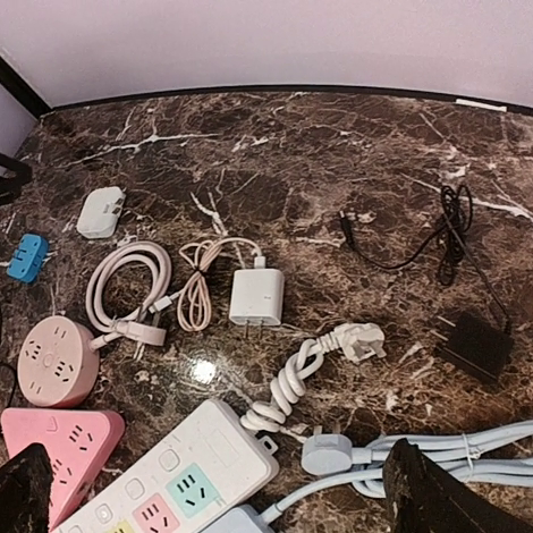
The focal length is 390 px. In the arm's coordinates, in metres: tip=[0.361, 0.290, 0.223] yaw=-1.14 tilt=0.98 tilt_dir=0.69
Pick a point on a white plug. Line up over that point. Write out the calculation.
White plug: at (257, 288)
Where the gripper would land: (312, 461)
Gap right in the picture ≈ -0.035 m
Gap up in the picture ≈ 0.139 m
Picture right, in the arm's axes = (cos(yaw), sin(yaw)) = (cos(-1.14), sin(-1.14)) = (0.418, -0.909)
Picture up, in the arm's axes = (-sin(yaw), cos(yaw)) = (0.909, 0.418)
Move = gap right × picture right + gap up × picture up = -0.035 × (0.418, -0.909) + 0.139 × (0.909, 0.418) = (0.112, 0.090) m
Target = tip + move = (0.361, 0.290) + (0.112, 0.090) = (0.473, 0.380) m
Distance to move = √(0.112² + 0.090²) = 0.144 m
Lined up to begin with (within 0.02 m)? 0.144 ≥ 0.02, so no
